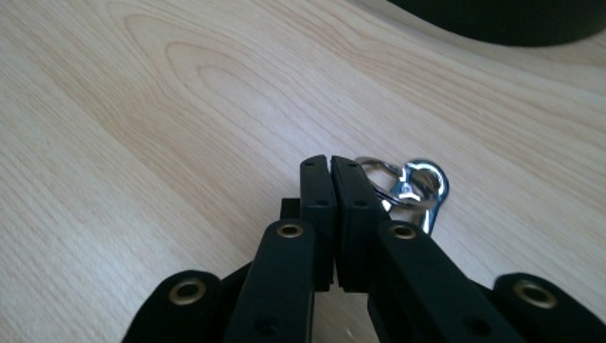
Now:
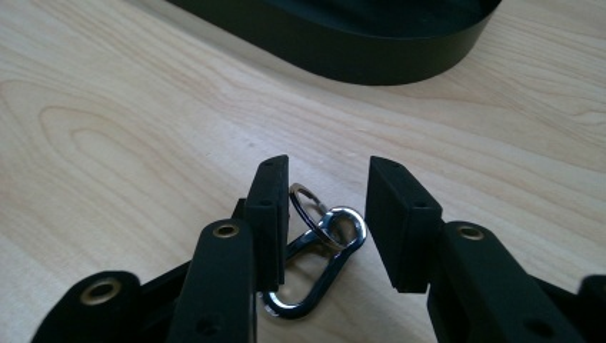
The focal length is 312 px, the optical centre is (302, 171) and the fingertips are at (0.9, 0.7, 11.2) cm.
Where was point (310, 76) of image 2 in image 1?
[440, 31]
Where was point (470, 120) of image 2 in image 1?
out of view
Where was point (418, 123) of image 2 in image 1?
[564, 89]
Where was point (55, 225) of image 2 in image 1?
[189, 158]
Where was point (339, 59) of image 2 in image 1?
[483, 12]
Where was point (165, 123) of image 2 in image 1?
[291, 67]
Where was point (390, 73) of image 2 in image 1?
[533, 34]
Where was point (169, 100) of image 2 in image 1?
[294, 44]
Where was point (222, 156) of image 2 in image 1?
[353, 105]
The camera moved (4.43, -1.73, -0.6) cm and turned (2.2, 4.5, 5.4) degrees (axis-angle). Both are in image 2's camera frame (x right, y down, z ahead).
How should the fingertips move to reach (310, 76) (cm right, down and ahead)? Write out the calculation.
Same point in image 1: (440, 31)
Lens distortion: small
Without the rotation = (440, 31) rotated by (-2.2, -4.5, -5.4) degrees = (397, 38)
Shift in x = 397 − 310 = 87 px
Pixels from centre = 397 − 302 = 95 px
Depth = (focal length × move right − pixels from centre × move ahead) ÷ shift = (312 × 4.43 − 95 × (-0.6)) ÷ 87 = (1382.16 − (-57)) ÷ 87 = 1439.16 ÷ 87 = 16.5 cm
Right of the camera = (x − centre x) × depth ÷ focal length = (310 − 302) × 16.5 ÷ 312 = 0.4 cm
Down from the camera = (y − centre y) × depth ÷ focal length = (76 − 171) × 16.5 ÷ 312 = -5.0 cm
Offset = (right, down, depth) − fingertips = (0.4, -5.0, 16.5) − (0.9, 0.7, 11.2) = (-0.5, -5.7, 5.3) cm
Would the fingertips close on that exact spot? no
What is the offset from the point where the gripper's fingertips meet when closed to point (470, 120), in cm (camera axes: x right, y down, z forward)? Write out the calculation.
Same point in image 1: out of view, so can't triangulate
Depth ≈ 15.4 cm
Right of the camera = (x − centre x) × depth ÷ focal length = (470 − 302) × 15.4 ÷ 312 = 8.3 cm
Down from the camera = (y − centre y) × depth ÷ focal length = (120 − 171) × 15.4 ÷ 312 = -2.5 cm
Offset = (right, down, depth) − fingertips = (8.3, -2.5, 15.4) − (0.9, 0.7, 11.2) = (7.4, -3.2, 4.2) cm
Would the fingertips close on that exact spot? no
